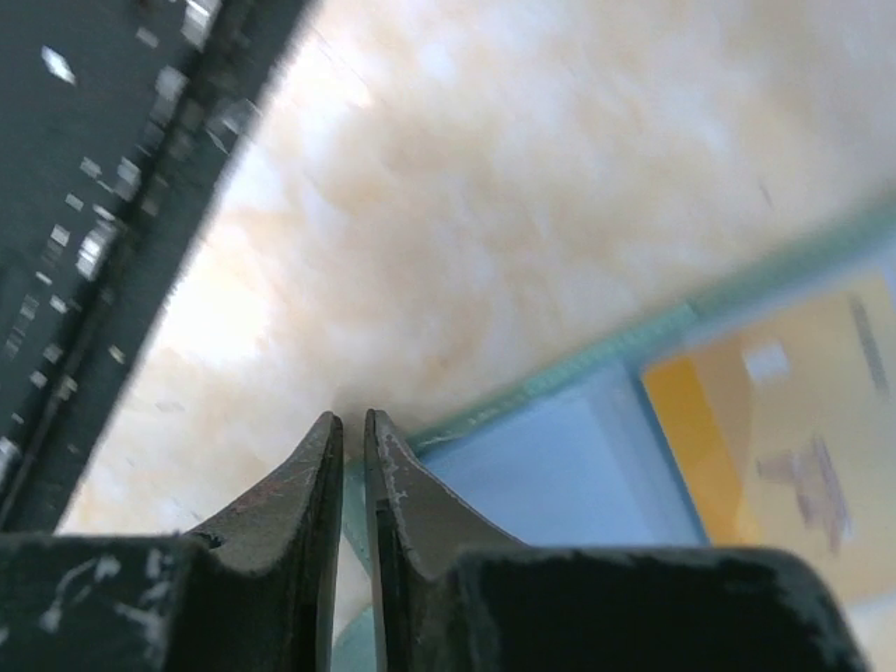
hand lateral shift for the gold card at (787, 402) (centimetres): right by 10.5
